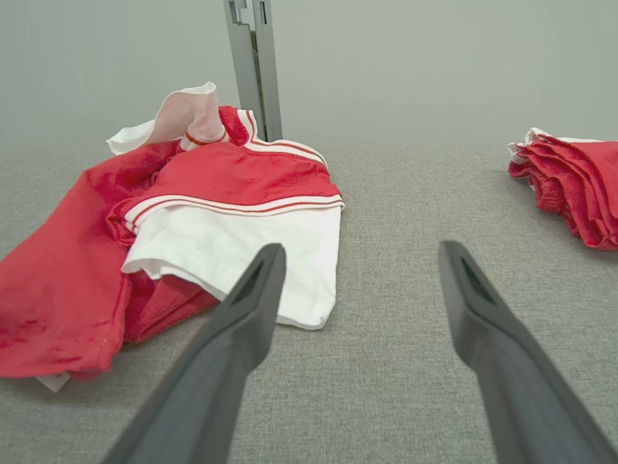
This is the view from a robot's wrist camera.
In the real scene, the point at (36, 202) and the point at (99, 288) are separated by 21 centimeters, point to point.
From the viewpoint of this photo, the point at (36, 202) is 37 centimeters away.
Straight-line distance, the point at (156, 78) to the point at (567, 319): 79 centimeters.
The point at (99, 288) is more remote from the camera than the point at (568, 404) by 15 centimeters.
Checking the point at (208, 133) against the point at (567, 319), the farther from the camera turns out to be the point at (208, 133).
In this image, the depth of the point at (21, 461) is roughly 19 centimeters.
From the viewpoint of this photo, the point at (156, 78) is 76 centimeters away.
The real-world distance between the point at (21, 461) and the point at (568, 404) is approximately 23 centimeters.
